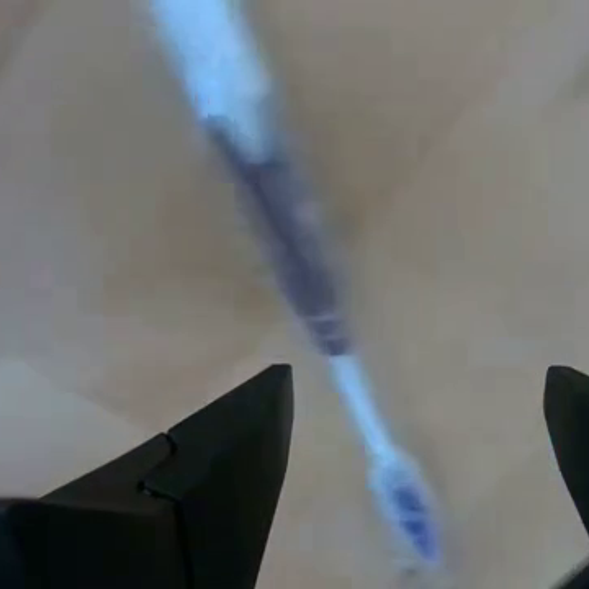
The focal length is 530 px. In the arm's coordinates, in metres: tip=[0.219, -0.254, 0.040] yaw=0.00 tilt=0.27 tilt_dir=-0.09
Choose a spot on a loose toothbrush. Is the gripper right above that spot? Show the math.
Loose toothbrush: pixel (300, 280)
Where the gripper would land: (365, 315)
Gap right in the picture: about -0.018 m
Gap up in the picture: about 0.012 m
Picture right, in the arm's axes = (cos(yaw), sin(yaw)) = (cos(0.00), sin(0.00)) = (1.000, 0.000)
Picture up, in the arm's axes = (-sin(yaw), cos(yaw)) = (0.000, 1.000)
Move = gap right * picture right + gap up * picture up = -0.018 * (1.000, 0.000) + 0.012 * (0.000, 1.000) = (-0.018, 0.012) m
New position = tip + move = (0.219, -0.254) + (-0.018, 0.012) = (0.201, -0.242) m
Length of the move = sqrt((-0.018)^2 + 0.012^2) = 0.022 m
Lined up (within 0.02 m)? 0.022 >= 0.02, so no
